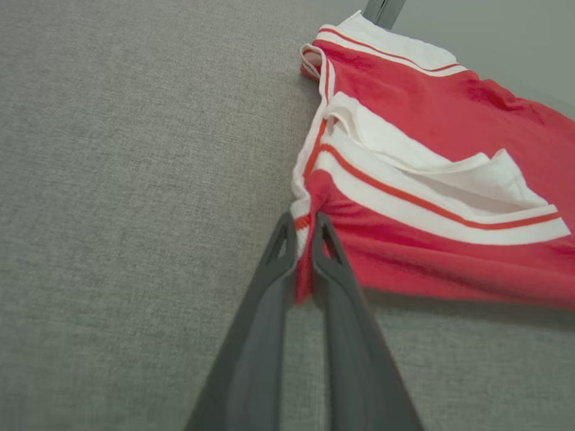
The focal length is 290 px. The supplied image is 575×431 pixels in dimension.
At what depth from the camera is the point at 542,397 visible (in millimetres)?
139

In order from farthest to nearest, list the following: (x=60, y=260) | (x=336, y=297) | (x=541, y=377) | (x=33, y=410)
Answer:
(x=541, y=377), (x=60, y=260), (x=33, y=410), (x=336, y=297)

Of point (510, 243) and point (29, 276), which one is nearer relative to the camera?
point (29, 276)

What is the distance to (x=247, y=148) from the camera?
0.534 ft

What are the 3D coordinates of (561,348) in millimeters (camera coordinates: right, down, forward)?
(152, 74, 153)

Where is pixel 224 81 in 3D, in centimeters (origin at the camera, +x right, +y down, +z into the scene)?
(-4.1, -8.9, 19.0)

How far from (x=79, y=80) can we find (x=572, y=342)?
0.318 meters

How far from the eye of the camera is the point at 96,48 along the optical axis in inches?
7.12

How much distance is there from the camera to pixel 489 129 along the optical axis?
0.793 ft

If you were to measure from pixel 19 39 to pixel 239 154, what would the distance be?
0.161 meters

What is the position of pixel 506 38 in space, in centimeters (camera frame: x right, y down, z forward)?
(50.1, -40.5, 61.9)

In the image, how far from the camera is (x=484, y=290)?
0.474ft

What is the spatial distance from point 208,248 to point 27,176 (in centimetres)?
8.6

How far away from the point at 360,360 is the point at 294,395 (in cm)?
7.0

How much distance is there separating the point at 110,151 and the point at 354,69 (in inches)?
7.46

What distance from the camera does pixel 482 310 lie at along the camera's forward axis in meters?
0.151

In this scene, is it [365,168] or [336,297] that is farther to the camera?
[365,168]

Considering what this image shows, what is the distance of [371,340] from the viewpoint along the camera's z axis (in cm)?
6.1

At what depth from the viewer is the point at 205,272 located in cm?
12.6

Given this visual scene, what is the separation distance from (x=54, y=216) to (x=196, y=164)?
64 mm

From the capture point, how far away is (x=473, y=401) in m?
0.131

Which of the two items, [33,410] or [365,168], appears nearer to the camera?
[33,410]

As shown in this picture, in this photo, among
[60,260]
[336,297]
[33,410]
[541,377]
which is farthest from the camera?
[541,377]
